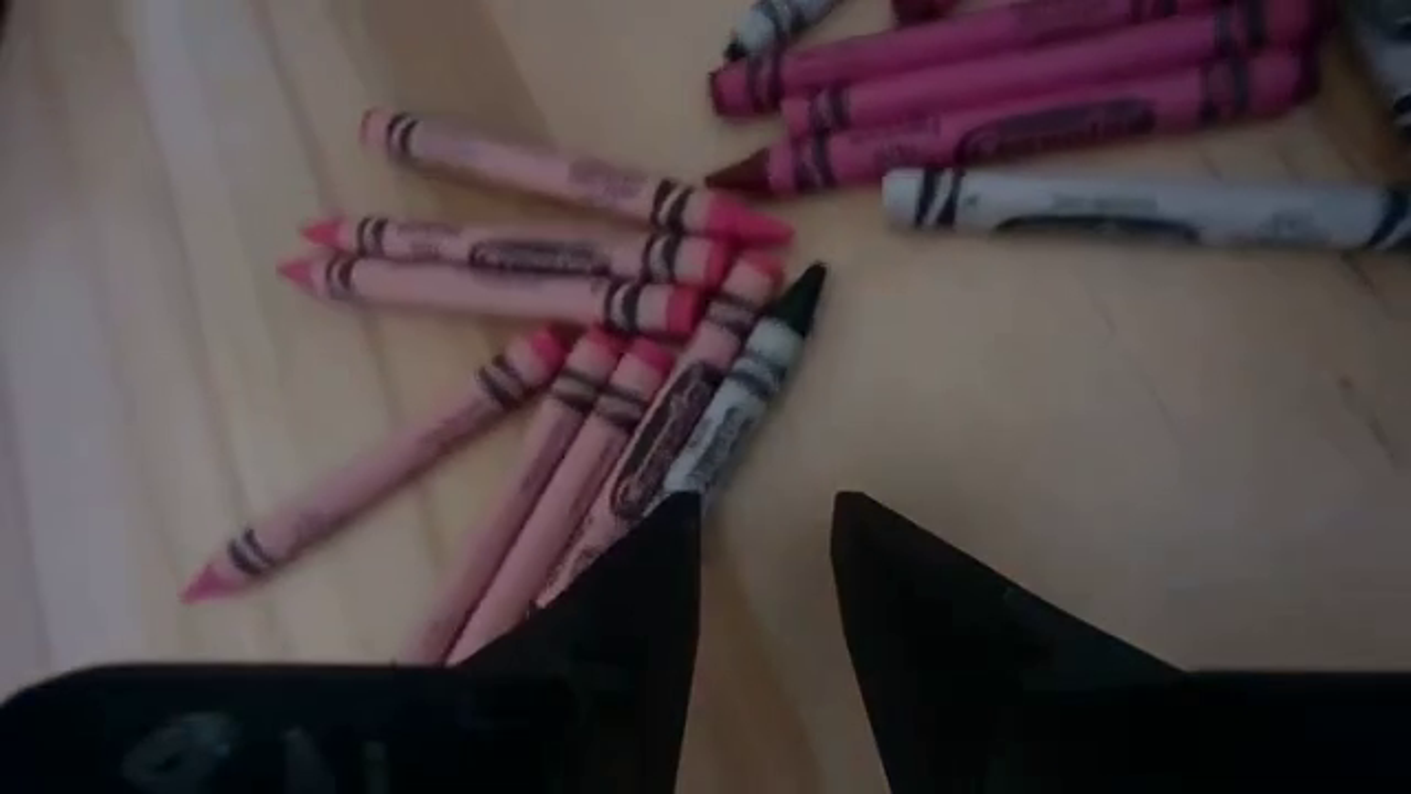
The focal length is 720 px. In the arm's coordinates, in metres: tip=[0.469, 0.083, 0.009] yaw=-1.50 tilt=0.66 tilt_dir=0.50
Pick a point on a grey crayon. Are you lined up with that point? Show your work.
Grey crayon: pixel (735, 413)
Going straight down, the gripper lands at: (784, 529)
Error right in the picture ≈ -0.007 m
Error up in the picture ≈ 0.019 m
Picture right, in the arm's axes = (cos(yaw), sin(yaw)) = (cos(-1.50), sin(-1.50)) = (0.071, -0.997)
Picture up, in the arm's axes = (-sin(yaw), cos(yaw)) = (0.997, 0.071)
Move = error right × picture right + error up × picture up = -0.007 × (0.071, -0.997) + 0.019 × (0.997, 0.071) = (0.018, 0.008) m
New position = tip + move = (0.469, 0.083) + (0.018, 0.008) = (0.487, 0.091) m
Length of the move = √(0.018² + 0.008²) = 0.01970 m
Lined up (within 0.02 m)? 0.01970 < 0.02, so yes
